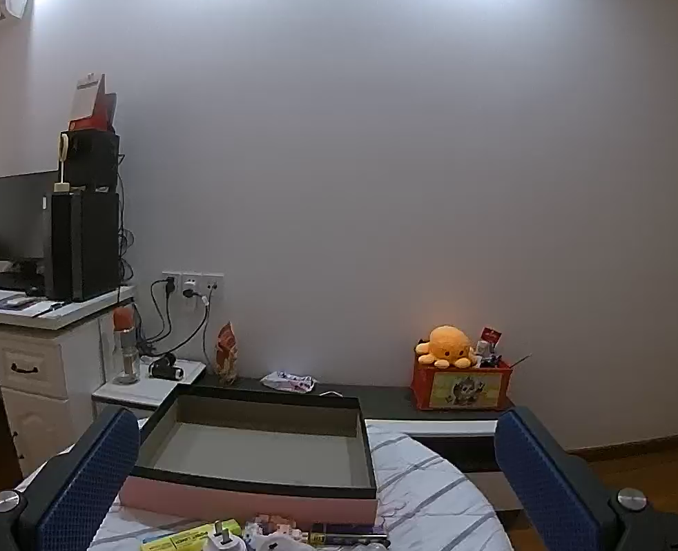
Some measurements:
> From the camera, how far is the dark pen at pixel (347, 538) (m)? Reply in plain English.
From the lens, the dark pen at pixel (347, 538) is about 0.37 m away.
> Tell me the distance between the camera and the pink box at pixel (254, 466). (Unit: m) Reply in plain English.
The estimated depth of the pink box at pixel (254, 466) from the camera is 0.50 m.
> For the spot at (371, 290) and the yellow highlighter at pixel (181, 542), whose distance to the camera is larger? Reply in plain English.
Of the pair the spot at (371, 290) and the yellow highlighter at pixel (181, 542), the one farther out is the spot at (371, 290).
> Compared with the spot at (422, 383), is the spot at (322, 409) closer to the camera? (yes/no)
Yes
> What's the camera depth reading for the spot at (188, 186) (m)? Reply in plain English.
The spot at (188, 186) has a depth from the camera of 1.49 m.
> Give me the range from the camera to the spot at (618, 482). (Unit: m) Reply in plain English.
The spot at (618, 482) sits 1.46 m from the camera.
